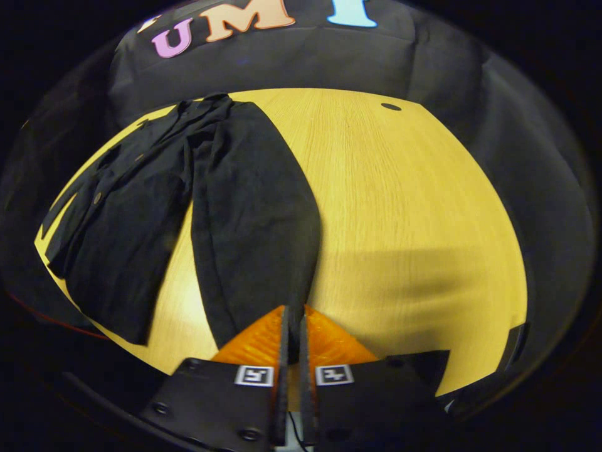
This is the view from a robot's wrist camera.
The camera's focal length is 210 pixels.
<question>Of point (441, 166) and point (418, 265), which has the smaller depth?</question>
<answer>Of point (441, 166) and point (418, 265), the shallower in depth is point (418, 265).</answer>
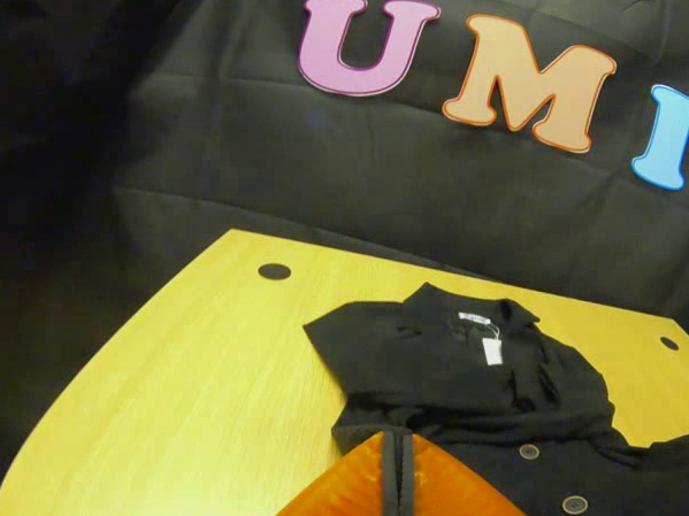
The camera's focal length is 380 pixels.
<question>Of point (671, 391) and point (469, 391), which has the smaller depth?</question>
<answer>Of point (671, 391) and point (469, 391), the shallower in depth is point (469, 391).</answer>
